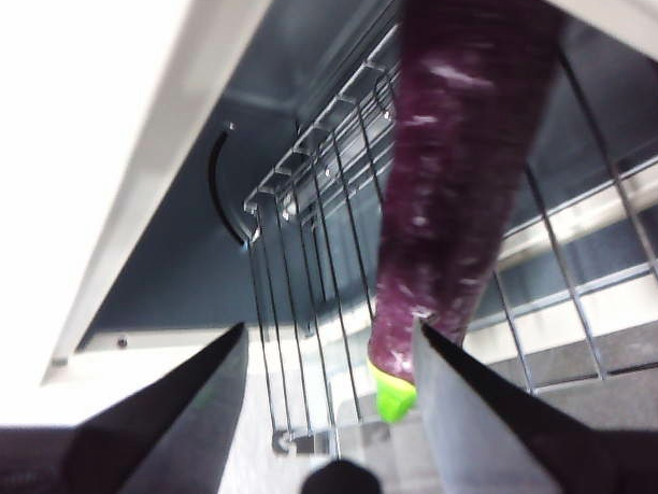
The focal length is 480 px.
1. I'm checking: the point at (463, 213) further than 0.06 m from the camera?
A: Yes B: No
A
2. Say whether the eggplant at (455, 178) is located less than 0.2 m from the camera that shot this.
A: No B: Yes
B
3. Would you say the point at (645, 350) or the point at (54, 31) is farther from the camera?
A: the point at (645, 350) B: the point at (54, 31)
A
4. Tell me the distance between the camera and the point at (103, 102).
A: 0.089 m B: 0.042 m
A
5. How far back from the lens is the point at (343, 238)?
A: 0.644 m B: 0.329 m
B
6. For this image, is the point at (151, 404) less than 0.045 m away from the camera?
A: Yes B: No
B
7. Depth of the point at (241, 357) from the viewer?
A: 0.025 m B: 0.106 m C: 0.051 m D: 0.221 m
B
